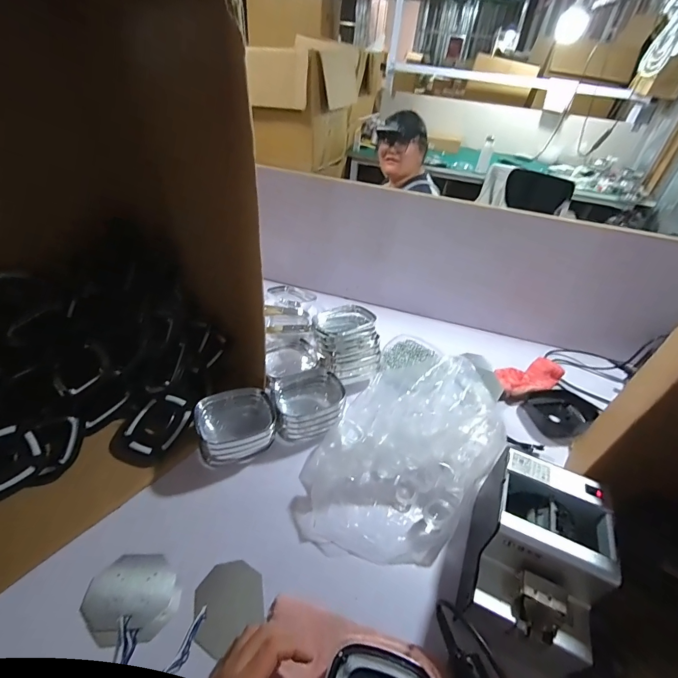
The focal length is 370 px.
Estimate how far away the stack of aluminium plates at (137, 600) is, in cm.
45.4
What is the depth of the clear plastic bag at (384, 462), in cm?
60.3
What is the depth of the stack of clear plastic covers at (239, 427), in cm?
60.5
